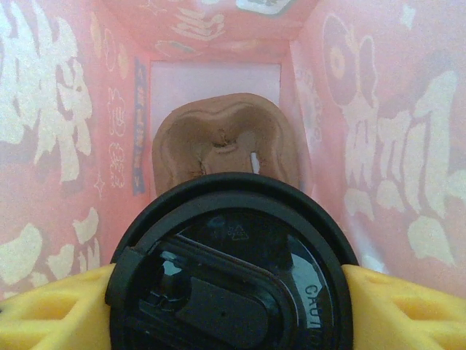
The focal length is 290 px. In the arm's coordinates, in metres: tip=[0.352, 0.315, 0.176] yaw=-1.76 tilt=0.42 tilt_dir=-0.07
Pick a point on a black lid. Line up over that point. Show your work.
Black lid: at (228, 262)
Going straight down, the gripper lands at: (237, 279)
Error right in the picture: about -0.001 m
Error up in the picture: about 0.011 m
Picture right, in the arm's axes = (cos(yaw), sin(yaw)) = (cos(-1.76), sin(-1.76)) = (-0.188, -0.982)
Picture up, in the arm's axes = (-sin(yaw), cos(yaw)) = (0.982, -0.188)
Move = error right * picture right + error up * picture up = -0.001 * (-0.188, -0.982) + 0.011 * (0.982, -0.188) = (0.011, -0.001) m
Goal = tip + move = (0.352, 0.315) + (0.011, -0.001) = (0.363, 0.314) m
Length of the move = sqrt(0.011^2 + (-0.001)^2) = 0.011 m
Lined up before moving (within 0.02 m)? 0.011 < 0.02, so yes
